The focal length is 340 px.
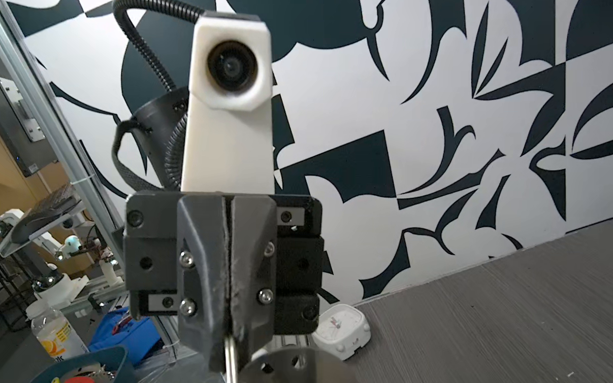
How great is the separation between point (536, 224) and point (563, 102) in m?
0.233

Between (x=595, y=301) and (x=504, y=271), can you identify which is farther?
(x=504, y=271)

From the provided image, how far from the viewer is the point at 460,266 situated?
0.789 meters

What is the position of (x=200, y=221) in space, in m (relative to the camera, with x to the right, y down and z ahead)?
(-0.044, 0.012, 0.136)

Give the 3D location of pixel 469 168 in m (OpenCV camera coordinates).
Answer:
(0.314, -0.038, 0.721)

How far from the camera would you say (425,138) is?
68.7cm

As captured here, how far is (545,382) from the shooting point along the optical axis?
475mm

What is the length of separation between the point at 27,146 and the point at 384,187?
670 mm

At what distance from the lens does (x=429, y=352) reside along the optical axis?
0.559 m

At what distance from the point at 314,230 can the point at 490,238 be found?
71.0cm

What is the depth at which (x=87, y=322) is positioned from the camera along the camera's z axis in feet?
3.109

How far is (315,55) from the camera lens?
0.607 m

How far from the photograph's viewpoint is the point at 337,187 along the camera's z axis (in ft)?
2.266

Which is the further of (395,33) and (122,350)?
(122,350)

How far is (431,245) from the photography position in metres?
0.765

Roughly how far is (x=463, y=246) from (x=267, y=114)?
0.720 m

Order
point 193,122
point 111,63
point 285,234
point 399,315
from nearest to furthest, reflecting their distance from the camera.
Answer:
1. point 193,122
2. point 285,234
3. point 111,63
4. point 399,315

